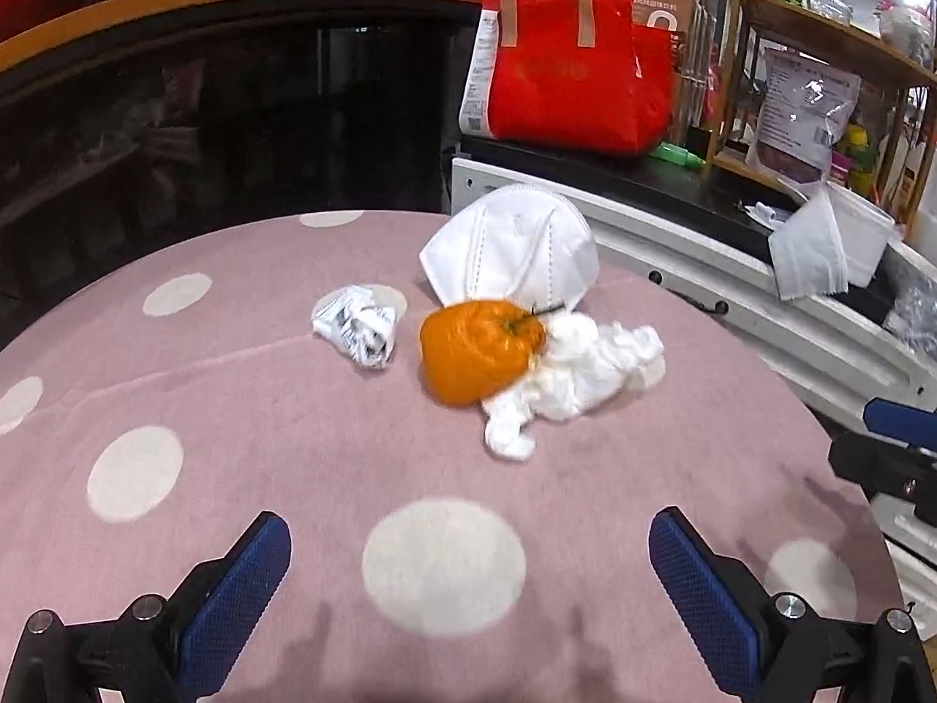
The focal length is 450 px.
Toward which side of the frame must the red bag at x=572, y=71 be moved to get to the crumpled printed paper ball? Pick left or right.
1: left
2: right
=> 1: left
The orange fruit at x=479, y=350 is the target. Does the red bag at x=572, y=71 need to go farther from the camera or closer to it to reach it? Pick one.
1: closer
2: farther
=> 1: closer
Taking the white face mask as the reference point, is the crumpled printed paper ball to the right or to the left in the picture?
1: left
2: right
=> 1: left
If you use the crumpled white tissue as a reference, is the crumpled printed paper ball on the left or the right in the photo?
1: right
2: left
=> 2: left
